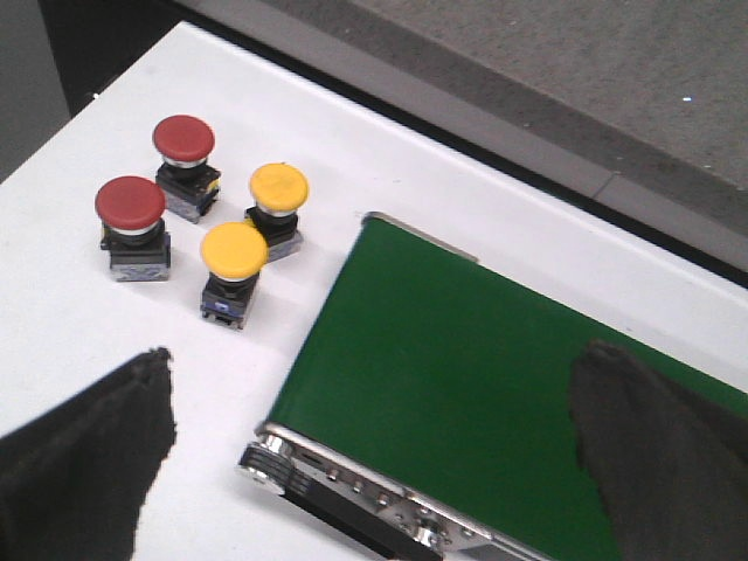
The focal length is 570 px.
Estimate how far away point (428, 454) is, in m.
0.30
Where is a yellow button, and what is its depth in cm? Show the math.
Pixel: (235, 250)
Endpoints: (206, 265), (262, 236)
Apparent size = sqrt((262 - 206)^2 + (265 - 236)^2) = 63 px
Real size ≈ 3.7 cm
Depth = focal length * real size / apparent size = 570 * 3.7 / 63 = 33.5 cm
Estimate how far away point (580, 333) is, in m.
0.37
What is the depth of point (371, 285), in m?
0.35
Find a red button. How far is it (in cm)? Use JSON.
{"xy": [131, 203], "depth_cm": 33.4}
